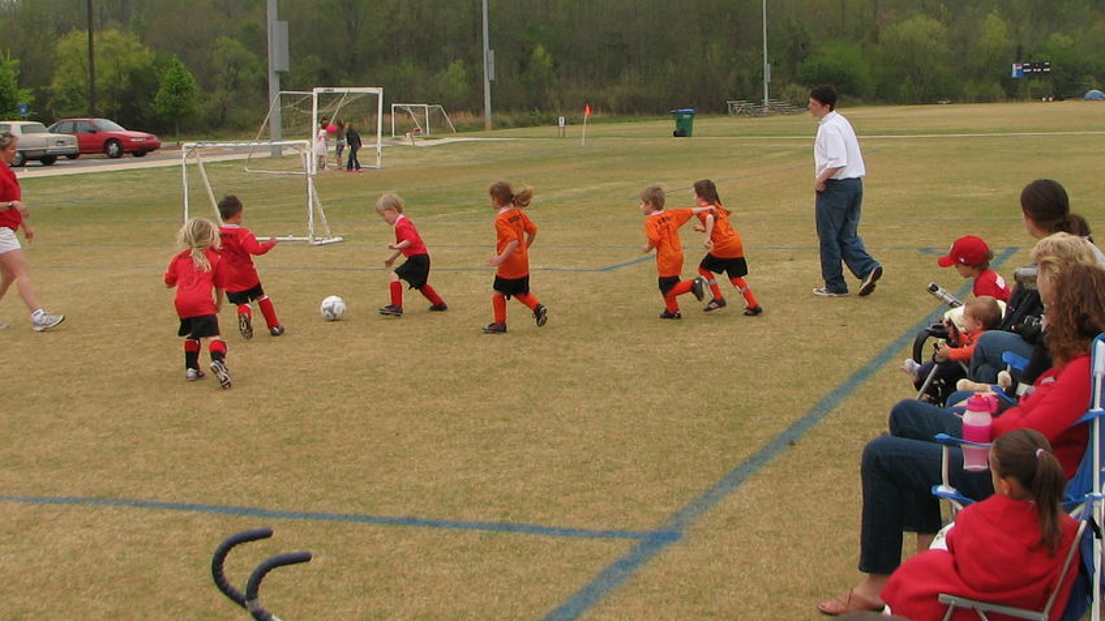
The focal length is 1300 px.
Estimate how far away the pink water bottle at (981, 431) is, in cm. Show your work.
Edge pixels: (982, 391), (972, 472)
True size ≈ 28.4 cm
Size in pixels = √((982 − 972)² + (472 − 391)²) = 82 px
Depth = focal length × true size ÷ size in pixels = 1300 × 28.4 ÷ 82 = 450.2 cm
